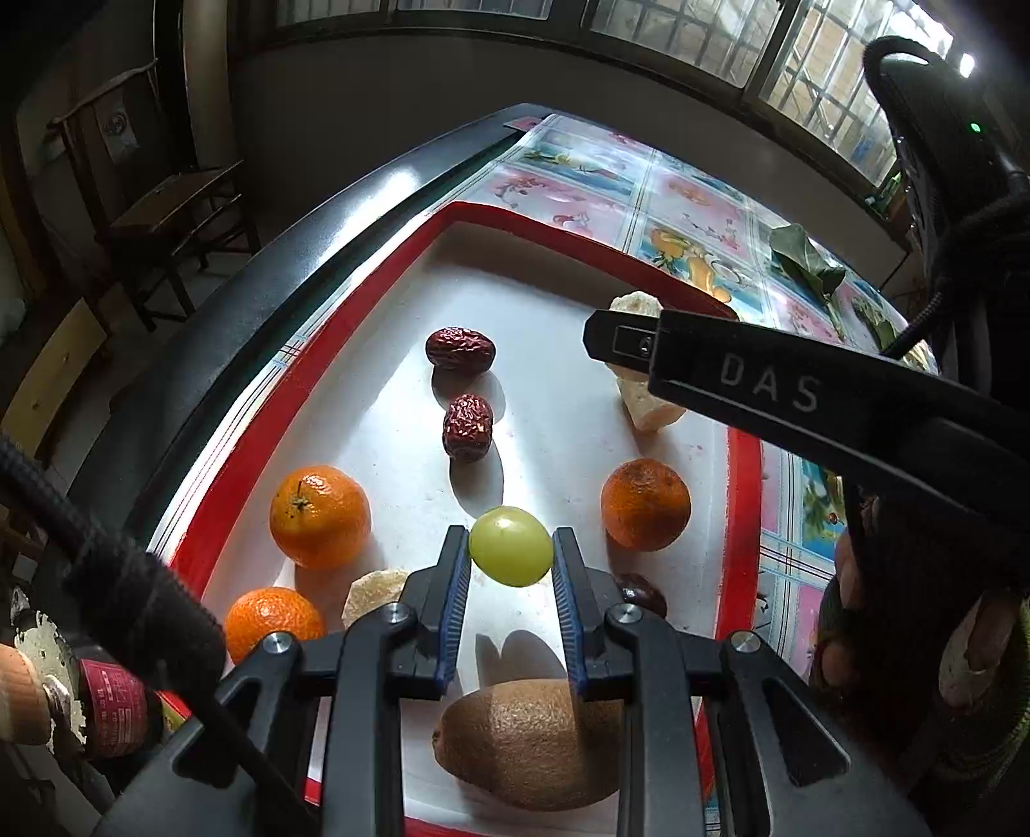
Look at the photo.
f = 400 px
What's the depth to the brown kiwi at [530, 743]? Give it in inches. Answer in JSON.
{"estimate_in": 3.3}
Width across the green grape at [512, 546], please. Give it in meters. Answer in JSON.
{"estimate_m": 0.026}
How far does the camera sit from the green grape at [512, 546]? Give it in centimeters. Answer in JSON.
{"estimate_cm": 11.2}
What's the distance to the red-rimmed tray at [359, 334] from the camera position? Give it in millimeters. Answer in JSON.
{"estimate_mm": 179}
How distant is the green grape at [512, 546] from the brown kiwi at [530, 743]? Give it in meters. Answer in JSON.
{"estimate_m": 0.058}
